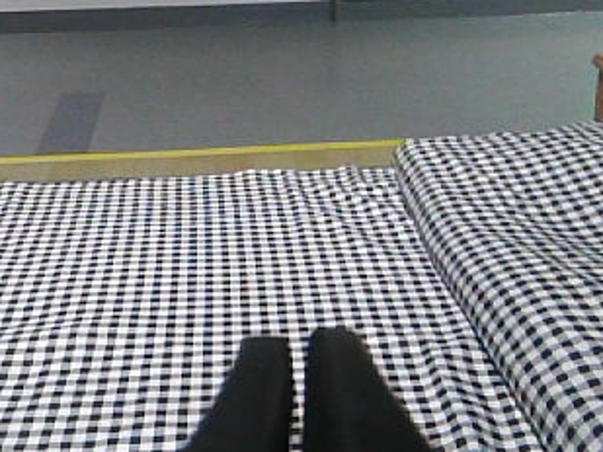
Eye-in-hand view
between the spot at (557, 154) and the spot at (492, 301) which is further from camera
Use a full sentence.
When the spot at (557, 154) and the spot at (492, 301) are compared by camera distance, the farther is the spot at (557, 154).
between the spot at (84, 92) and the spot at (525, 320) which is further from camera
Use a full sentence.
When the spot at (84, 92) and the spot at (525, 320) are compared by camera distance, the farther is the spot at (84, 92).
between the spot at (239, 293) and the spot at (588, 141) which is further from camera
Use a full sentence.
When the spot at (239, 293) and the spot at (588, 141) are compared by camera distance, the farther is the spot at (588, 141).
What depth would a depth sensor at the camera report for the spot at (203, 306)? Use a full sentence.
The distance from the camera to the spot at (203, 306) comes out to 1107 mm.
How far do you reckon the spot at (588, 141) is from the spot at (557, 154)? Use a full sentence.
The spot at (588, 141) and the spot at (557, 154) sit about 61 mm from each other.
